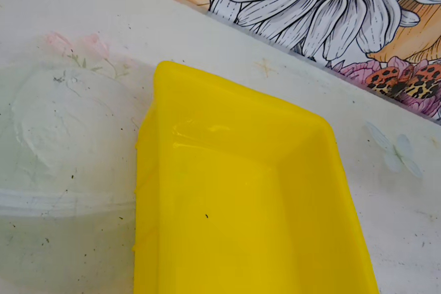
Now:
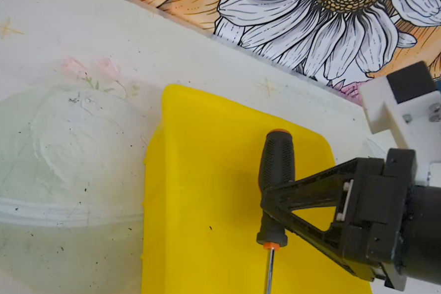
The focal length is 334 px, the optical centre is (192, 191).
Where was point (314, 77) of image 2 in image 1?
[313, 58]
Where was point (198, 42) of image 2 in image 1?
[192, 18]
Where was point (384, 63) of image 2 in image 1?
[385, 43]
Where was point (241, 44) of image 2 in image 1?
[237, 22]
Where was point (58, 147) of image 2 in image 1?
[42, 130]
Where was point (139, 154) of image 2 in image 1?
[130, 138]
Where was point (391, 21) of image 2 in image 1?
out of view
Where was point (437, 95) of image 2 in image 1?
moved
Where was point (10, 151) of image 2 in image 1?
out of view
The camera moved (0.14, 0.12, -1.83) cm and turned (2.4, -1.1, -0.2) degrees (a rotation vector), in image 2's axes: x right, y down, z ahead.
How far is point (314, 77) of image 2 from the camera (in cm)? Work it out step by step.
In image 1: (313, 58)
Lens distortion: small, but non-square pixels can throw off triangulation
Estimated depth ≈ 59.0 cm
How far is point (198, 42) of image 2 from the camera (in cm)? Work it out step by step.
In image 1: (192, 18)
Lens distortion: small, but non-square pixels can throw off triangulation
Estimated depth ≈ 46.1 cm
